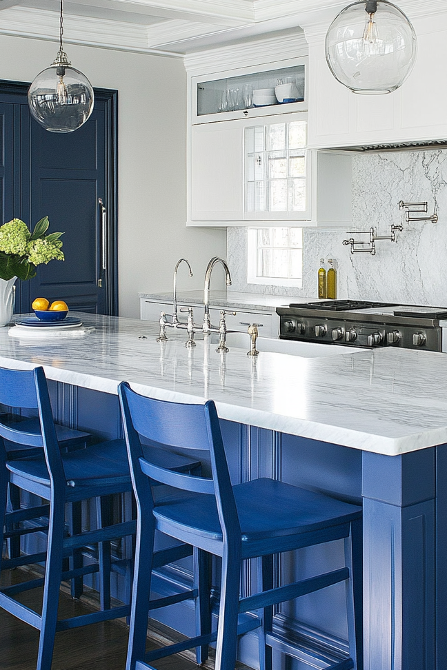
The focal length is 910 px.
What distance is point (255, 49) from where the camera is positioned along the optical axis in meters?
6.12

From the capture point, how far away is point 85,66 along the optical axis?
6.27 m

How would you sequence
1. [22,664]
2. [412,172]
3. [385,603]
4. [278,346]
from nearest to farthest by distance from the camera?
[385,603]
[22,664]
[278,346]
[412,172]

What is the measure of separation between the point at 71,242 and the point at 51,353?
9.94 ft

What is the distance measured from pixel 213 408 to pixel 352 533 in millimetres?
550

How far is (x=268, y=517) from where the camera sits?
230cm

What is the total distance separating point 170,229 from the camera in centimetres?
682

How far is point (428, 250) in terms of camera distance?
18.5 ft

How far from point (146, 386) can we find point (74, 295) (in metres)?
3.86

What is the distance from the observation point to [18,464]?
9.91 ft

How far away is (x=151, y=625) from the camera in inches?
129

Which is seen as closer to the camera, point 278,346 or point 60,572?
point 60,572

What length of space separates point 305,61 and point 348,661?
432 cm

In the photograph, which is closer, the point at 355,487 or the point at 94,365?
the point at 355,487

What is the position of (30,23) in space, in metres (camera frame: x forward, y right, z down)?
(5.77, -1.22, -1.97)

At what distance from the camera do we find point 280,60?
6.00 metres

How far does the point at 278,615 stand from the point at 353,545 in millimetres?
542

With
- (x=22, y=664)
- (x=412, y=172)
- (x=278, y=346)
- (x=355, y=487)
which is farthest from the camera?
(x=412, y=172)

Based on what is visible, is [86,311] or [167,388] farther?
[86,311]

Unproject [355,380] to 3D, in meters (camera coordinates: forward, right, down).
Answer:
(2.74, 0.40, 0.14)

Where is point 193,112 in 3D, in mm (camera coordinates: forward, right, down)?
(6773, -223, -1656)

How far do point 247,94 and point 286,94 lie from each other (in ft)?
1.44

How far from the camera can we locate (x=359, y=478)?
248 centimetres
